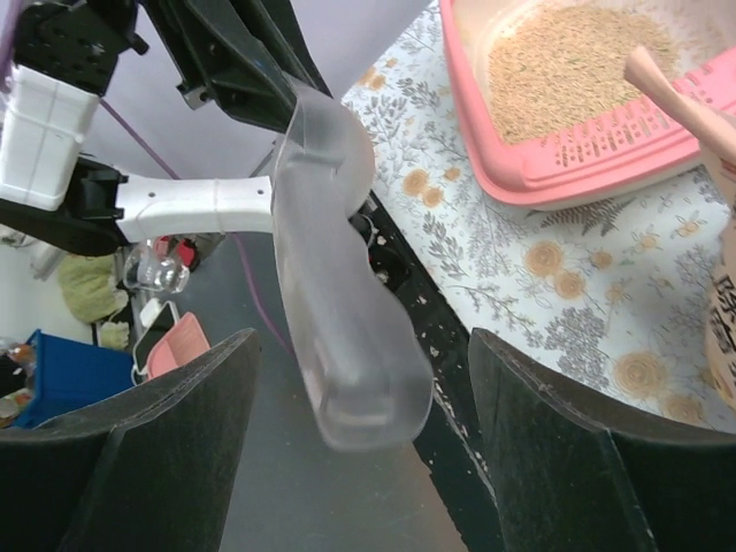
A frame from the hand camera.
Q: How much distance lies between point <621, 207> and point <503, 224>, point to point (centimeters)? Round it.
A: About 12 cm
Q: Would point <503, 224> be more than 30 cm from the camera in this shot?
A: Yes
Q: Give me the range from the camera to point <39, 354>. In centimeters, please. Round it.
A: About 197 cm
Q: Which is farther out, point <543, 259> or point <98, 388>?
A: Point <98, 388>
Q: Okay, how far behind point <641, 237> does point <236, 204> sit (centimeters)? Round it.
A: About 7 cm
Q: How far is point <621, 207> from where the picture was taken (centimeters)? Round it.
A: About 46 cm
